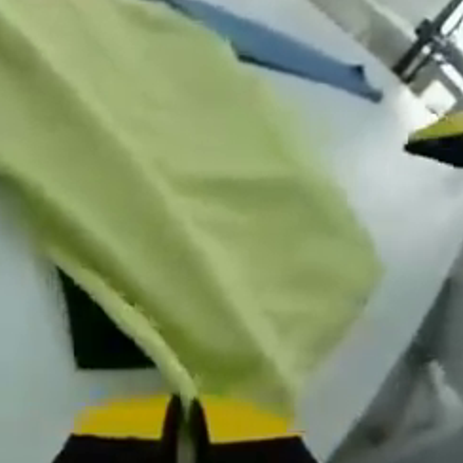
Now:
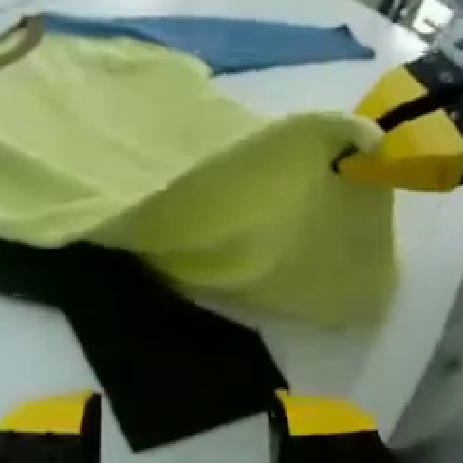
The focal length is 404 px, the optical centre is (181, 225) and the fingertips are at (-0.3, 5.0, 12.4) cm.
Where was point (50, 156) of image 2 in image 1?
[61, 64]
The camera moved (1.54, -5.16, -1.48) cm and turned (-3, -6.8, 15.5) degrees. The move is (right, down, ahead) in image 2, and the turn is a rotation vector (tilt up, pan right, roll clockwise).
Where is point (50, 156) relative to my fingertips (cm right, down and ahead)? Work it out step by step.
Match in image 1: (61, 64)
Lens distortion: too large to triangulate
Depth ~ 26.8 cm
Right of the camera ~ -9.1 cm
Down from the camera ~ -4.8 cm
Offset = (right, down, depth) - fingertips = (-9.1, -4.8, 26.8) - (-0.3, 5.0, 12.4) = (-8.8, -9.8, 14.4) cm
If I closed now, would that point be between the fingertips? no
